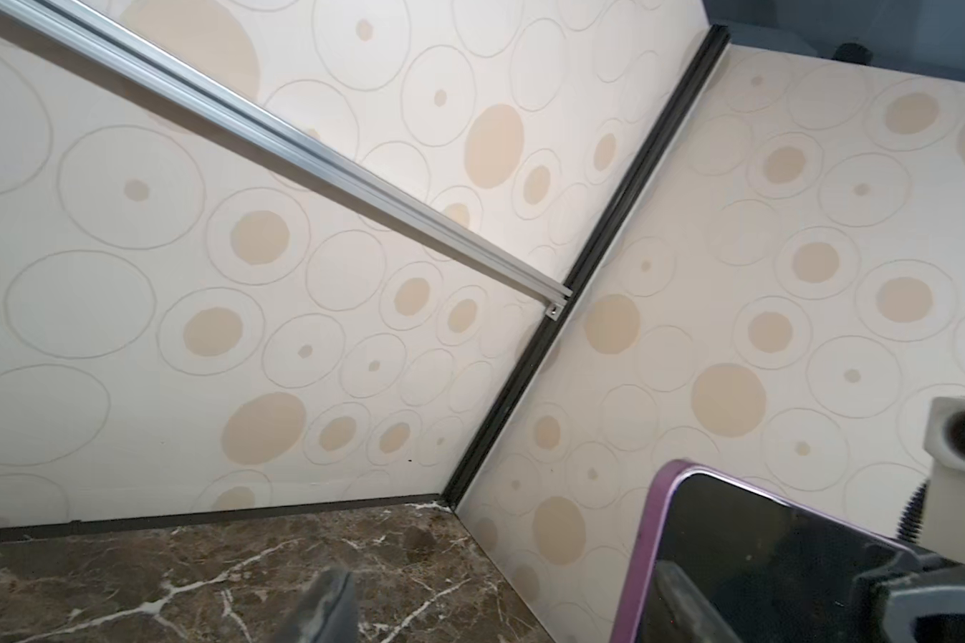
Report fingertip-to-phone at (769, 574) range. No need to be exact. 4 in
